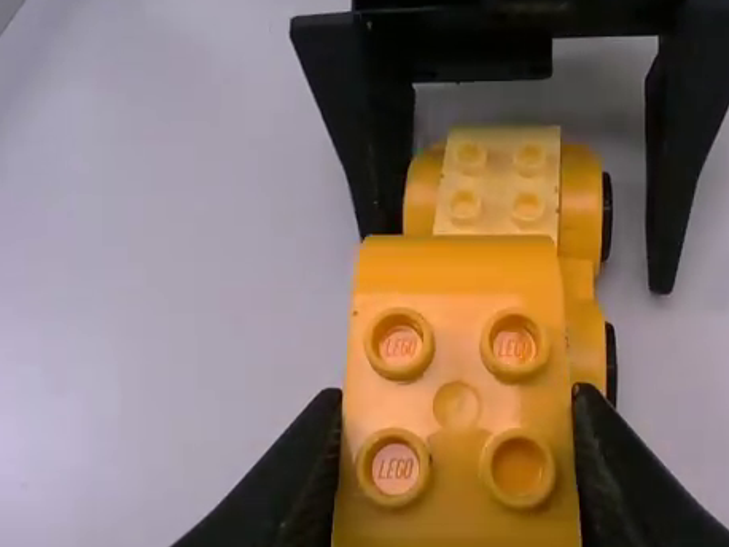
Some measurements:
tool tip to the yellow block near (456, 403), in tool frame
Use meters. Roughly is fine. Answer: In gripper coordinates, the offset from the fingertips to the yellow block near (456, 403) is 0.00 metres right, 0.01 metres up and 0.01 metres back.
